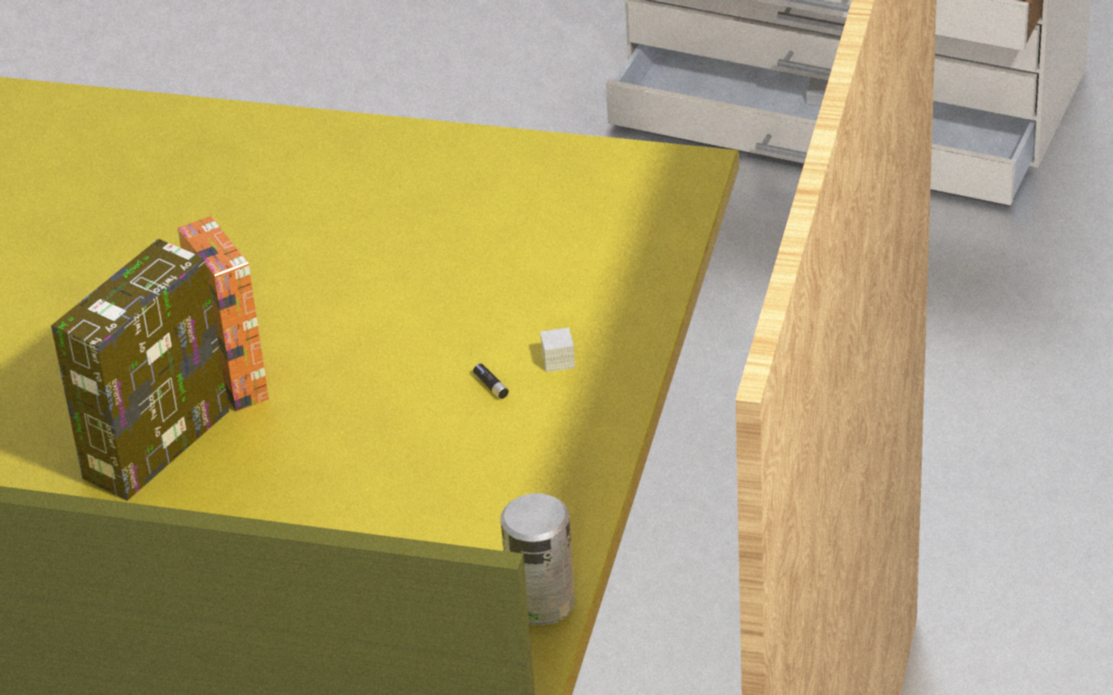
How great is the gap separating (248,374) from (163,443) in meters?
0.123

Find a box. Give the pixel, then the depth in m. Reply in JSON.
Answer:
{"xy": [141, 368], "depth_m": 3.138}

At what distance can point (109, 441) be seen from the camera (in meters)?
3.152

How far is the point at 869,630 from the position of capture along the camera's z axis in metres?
3.480

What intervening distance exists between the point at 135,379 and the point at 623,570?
115.8 cm

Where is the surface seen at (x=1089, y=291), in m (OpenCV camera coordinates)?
(0.776, -0.082, 4.528)

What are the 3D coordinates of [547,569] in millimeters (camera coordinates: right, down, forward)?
(-9, 213, 2978)

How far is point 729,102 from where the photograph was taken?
4.913 m

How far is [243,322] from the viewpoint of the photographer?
3.231 meters

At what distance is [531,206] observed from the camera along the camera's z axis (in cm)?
354.1

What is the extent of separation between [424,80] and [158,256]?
1.894 m

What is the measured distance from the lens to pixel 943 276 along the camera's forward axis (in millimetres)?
4571

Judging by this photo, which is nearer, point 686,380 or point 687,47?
point 686,380

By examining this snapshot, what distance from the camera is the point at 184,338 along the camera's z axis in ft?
10.440

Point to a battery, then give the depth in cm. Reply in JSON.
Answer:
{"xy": [490, 381], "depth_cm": 329.2}

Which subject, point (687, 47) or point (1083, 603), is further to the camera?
point (687, 47)

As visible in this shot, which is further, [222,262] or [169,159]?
[169,159]

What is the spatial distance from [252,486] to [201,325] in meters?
0.174

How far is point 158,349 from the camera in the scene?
10.338ft
